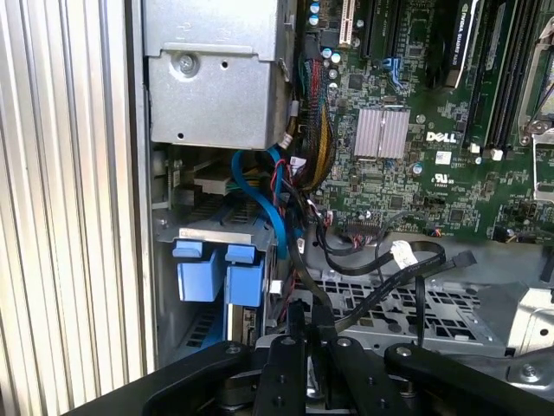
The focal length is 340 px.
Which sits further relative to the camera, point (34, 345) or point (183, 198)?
point (34, 345)

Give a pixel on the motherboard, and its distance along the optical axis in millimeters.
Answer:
(416, 130), 304 millimeters

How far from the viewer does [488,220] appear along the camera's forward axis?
32.2 cm

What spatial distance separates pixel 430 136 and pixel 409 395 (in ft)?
0.849

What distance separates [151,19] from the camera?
0.165 m

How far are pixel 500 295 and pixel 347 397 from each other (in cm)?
25.2

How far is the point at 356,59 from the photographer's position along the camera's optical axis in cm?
29.3

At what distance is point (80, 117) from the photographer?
35.1 centimetres

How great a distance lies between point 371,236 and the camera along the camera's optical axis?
331mm

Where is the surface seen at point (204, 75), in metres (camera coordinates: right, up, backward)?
(-0.037, 0.069, -0.172)

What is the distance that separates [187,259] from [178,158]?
0.063 metres

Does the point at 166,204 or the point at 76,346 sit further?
the point at 76,346

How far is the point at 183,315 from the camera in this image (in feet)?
0.908

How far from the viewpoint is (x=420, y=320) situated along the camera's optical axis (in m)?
0.271

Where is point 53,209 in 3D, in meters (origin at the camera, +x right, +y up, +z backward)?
(-0.251, 0.003, -0.379)

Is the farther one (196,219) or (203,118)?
(196,219)

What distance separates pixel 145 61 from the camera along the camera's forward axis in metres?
0.172

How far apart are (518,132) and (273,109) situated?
0.767ft
